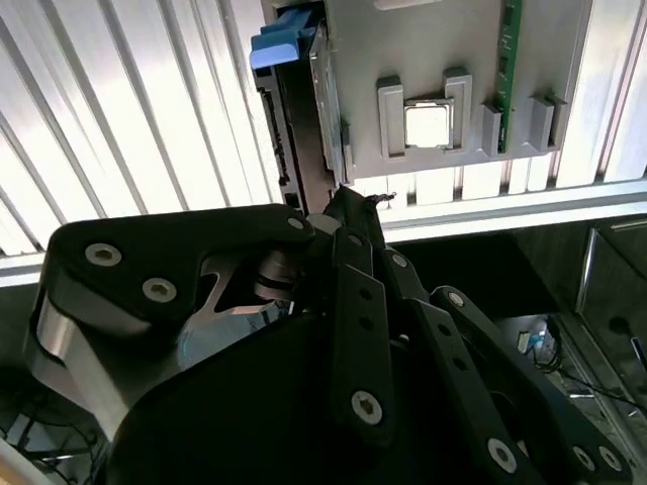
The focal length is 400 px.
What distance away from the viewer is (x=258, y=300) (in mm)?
110

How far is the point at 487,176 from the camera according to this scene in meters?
0.334

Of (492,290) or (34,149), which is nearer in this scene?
(34,149)

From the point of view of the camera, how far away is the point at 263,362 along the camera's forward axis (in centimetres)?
7.3

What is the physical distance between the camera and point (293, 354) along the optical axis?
7.7cm

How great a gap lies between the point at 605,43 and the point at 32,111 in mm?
422

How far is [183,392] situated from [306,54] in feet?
0.395

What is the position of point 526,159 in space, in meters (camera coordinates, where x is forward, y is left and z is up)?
(0.324, -0.166, 0.066)

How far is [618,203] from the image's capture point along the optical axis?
34.7 cm

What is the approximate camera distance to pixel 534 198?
0.345 m

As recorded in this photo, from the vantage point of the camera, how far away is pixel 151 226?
8.6 centimetres

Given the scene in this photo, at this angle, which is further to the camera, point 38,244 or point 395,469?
point 38,244

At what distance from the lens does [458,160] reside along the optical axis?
0.318 meters

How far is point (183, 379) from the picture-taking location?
0.063 m

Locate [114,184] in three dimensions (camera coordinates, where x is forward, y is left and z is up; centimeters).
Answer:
(34.4, 18.0, 4.8)

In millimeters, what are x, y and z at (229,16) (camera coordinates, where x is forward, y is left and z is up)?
(270, 63, 152)

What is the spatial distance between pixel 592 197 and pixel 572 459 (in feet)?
1.115

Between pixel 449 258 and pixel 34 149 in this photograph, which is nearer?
pixel 34 149

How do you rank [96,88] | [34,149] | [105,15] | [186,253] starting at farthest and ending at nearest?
[34,149] → [96,88] → [105,15] → [186,253]

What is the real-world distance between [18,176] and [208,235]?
1.130 ft

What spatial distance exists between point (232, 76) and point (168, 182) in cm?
10.9

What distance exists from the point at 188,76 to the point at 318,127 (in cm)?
18.4

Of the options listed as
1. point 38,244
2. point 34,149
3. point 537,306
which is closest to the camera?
point 34,149
